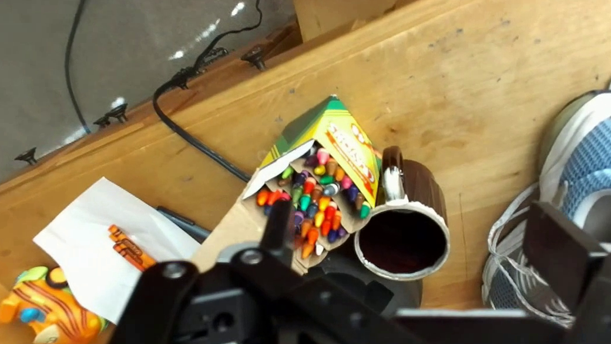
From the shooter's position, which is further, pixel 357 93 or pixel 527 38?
pixel 357 93

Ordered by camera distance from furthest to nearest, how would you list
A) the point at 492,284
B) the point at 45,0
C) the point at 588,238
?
the point at 45,0, the point at 492,284, the point at 588,238

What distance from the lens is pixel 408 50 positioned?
342mm

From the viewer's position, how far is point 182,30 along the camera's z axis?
47.35 inches

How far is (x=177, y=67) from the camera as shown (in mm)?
1261

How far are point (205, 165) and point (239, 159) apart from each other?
0.039 meters

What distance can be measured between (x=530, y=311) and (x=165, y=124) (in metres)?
0.373

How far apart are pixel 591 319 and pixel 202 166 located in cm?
40.0

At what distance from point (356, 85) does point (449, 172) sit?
11.7cm

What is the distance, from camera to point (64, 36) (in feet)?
4.254

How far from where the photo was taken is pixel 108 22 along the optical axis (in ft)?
4.069

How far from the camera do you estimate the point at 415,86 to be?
35.5 centimetres

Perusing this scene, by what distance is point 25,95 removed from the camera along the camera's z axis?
1.439 metres

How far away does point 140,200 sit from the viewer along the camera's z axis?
445 millimetres

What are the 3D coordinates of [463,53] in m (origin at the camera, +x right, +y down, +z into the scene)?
(0.125, -0.094, 0.334)

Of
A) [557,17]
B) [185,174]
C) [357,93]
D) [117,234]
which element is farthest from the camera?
[117,234]

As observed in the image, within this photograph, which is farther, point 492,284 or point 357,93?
point 492,284

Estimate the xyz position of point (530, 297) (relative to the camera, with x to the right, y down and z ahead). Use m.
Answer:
(0.182, 0.102, 0.342)

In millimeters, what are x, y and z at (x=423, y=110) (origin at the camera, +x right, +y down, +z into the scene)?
(101, -52, 364)

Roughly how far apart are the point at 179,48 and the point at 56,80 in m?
0.450

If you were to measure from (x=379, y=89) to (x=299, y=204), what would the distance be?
0.127 m

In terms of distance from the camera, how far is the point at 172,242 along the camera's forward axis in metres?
0.488

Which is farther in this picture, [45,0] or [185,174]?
[45,0]
